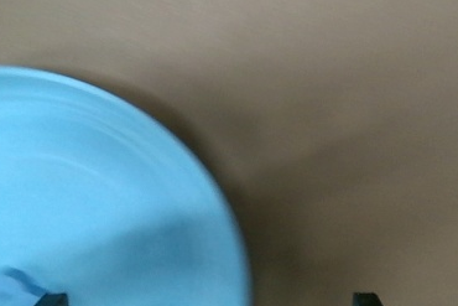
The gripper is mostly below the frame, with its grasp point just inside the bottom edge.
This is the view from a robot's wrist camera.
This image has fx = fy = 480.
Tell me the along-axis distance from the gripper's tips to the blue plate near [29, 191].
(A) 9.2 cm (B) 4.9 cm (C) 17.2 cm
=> B
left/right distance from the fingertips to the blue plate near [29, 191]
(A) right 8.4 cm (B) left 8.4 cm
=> B
